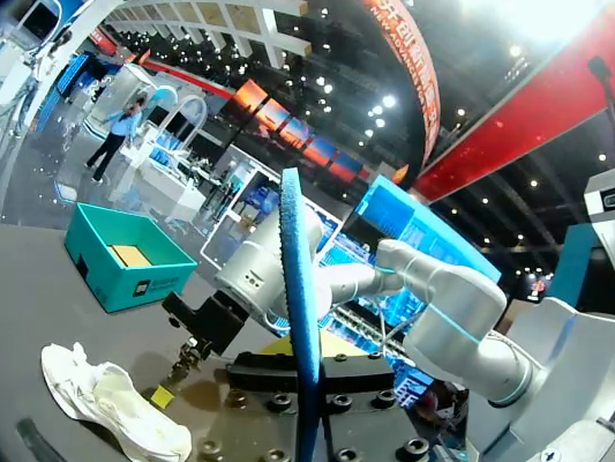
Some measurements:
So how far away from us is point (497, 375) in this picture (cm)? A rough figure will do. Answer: 27 centimetres
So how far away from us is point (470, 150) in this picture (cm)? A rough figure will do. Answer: 430 centimetres
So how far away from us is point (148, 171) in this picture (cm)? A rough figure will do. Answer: 450 centimetres
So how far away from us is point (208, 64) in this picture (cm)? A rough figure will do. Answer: 657 centimetres
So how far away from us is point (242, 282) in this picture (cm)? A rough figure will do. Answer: 32 centimetres
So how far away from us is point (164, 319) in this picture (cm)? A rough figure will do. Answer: 60 centimetres
